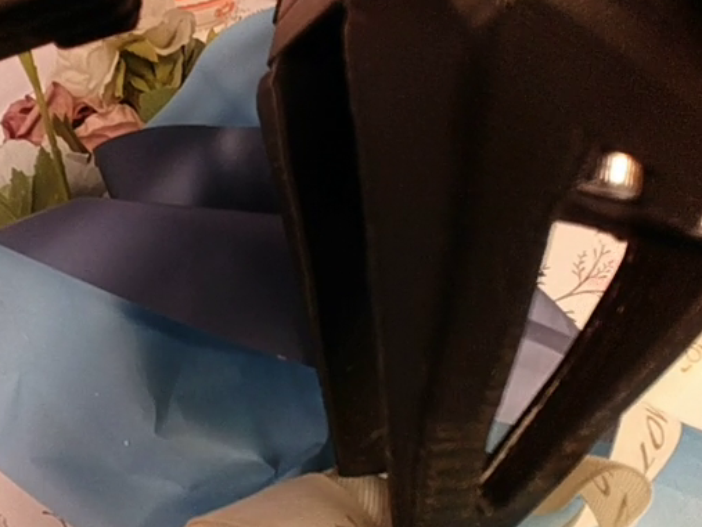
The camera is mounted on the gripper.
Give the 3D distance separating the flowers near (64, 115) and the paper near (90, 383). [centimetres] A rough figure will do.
roughly 16 cm
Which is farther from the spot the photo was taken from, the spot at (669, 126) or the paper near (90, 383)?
The paper near (90, 383), I'd say.
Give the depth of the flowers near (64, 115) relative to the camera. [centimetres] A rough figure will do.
About 19 cm from the camera.
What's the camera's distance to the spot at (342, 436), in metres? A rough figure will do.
The spot at (342, 436) sits about 0.09 m away.
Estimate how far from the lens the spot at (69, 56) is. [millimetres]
178 mm.
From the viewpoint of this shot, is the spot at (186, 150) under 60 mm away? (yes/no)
No
